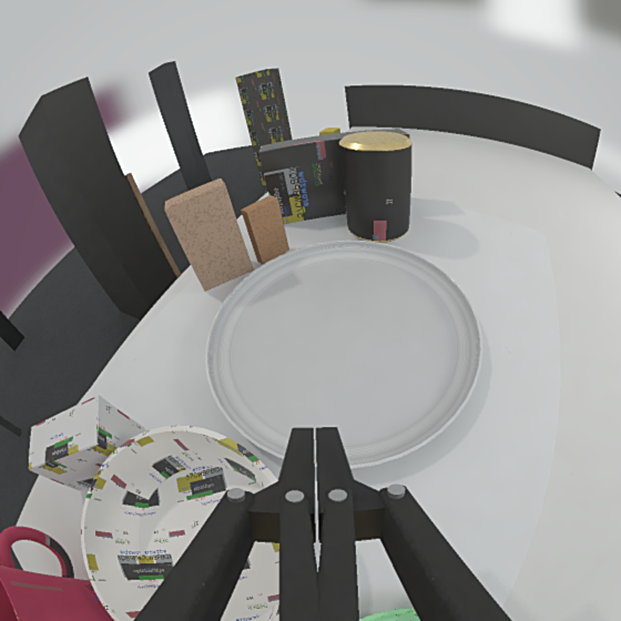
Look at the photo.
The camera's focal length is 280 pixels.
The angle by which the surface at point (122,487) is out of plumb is 14 degrees.
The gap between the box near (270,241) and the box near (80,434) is 199 mm.
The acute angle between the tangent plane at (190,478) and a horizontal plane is 0 degrees.
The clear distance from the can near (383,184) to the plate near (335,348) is 20 mm.
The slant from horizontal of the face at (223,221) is 90 degrees.
